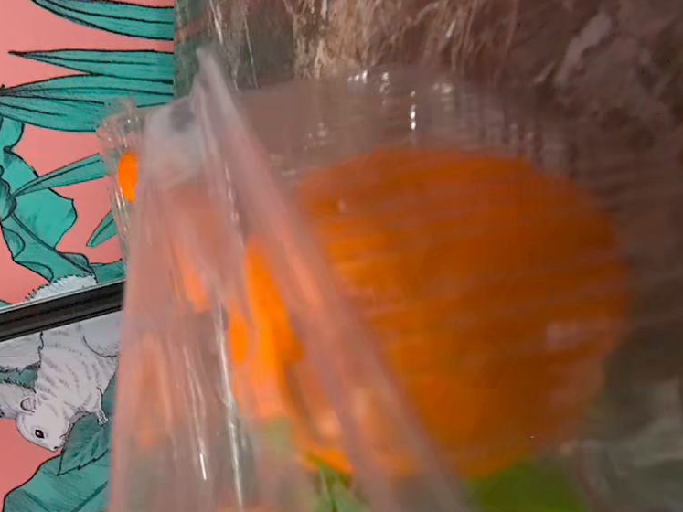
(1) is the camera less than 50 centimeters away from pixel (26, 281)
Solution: No
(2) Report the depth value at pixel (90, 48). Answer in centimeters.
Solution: About 51.0 centimeters
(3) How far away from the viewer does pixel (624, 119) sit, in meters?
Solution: About 0.142 meters
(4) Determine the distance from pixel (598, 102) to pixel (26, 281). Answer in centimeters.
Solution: About 74.6 centimeters
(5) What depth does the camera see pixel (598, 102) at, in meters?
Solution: About 0.146 meters
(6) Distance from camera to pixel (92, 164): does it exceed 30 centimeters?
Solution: Yes
